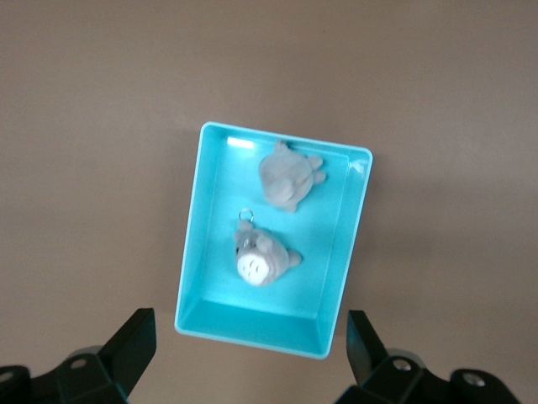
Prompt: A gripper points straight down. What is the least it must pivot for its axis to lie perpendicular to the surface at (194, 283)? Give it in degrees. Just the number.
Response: 85

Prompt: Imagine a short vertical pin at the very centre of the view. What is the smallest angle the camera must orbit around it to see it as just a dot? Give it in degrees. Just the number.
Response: 8

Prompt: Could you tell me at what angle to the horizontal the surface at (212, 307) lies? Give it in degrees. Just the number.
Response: 85

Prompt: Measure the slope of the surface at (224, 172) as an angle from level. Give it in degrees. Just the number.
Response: 2

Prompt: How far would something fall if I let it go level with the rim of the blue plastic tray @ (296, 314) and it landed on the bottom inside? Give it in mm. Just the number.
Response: 100

